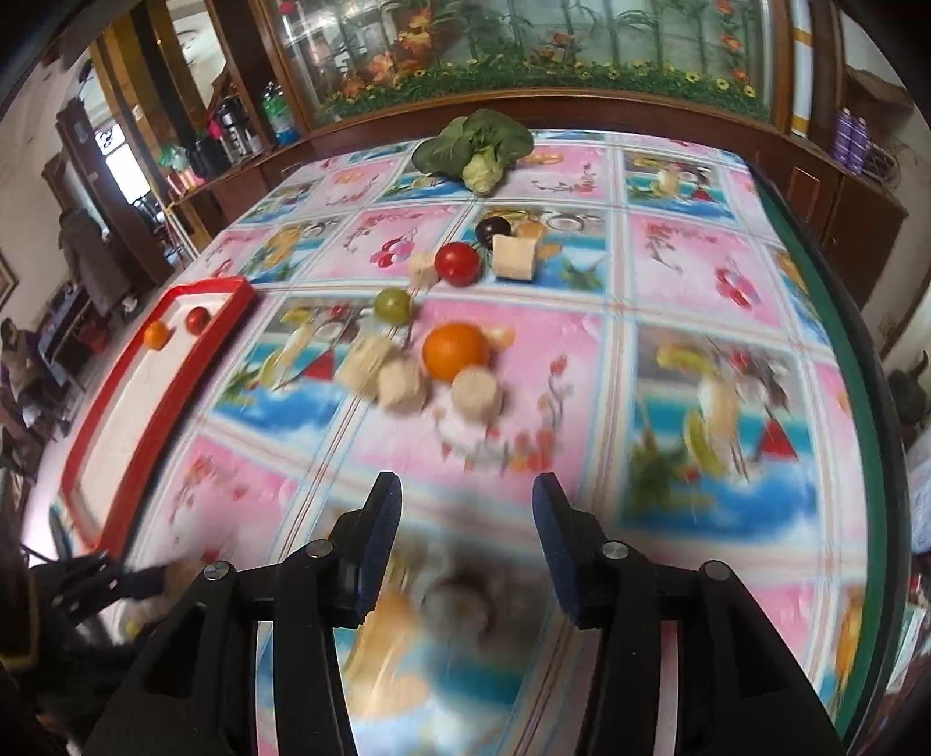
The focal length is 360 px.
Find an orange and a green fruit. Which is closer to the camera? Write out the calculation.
Orange: at (454, 348), depth: about 17.9 cm
Green fruit: at (393, 305), depth: about 22.3 cm
Depths: 17.9 < 22.3
Answer: orange
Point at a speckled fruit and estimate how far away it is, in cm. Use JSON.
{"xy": [496, 224], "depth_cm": 25.6}
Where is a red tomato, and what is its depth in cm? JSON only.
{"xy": [457, 263], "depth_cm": 23.1}
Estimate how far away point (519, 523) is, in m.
0.151
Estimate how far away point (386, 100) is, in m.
0.978
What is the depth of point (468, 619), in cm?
13.0
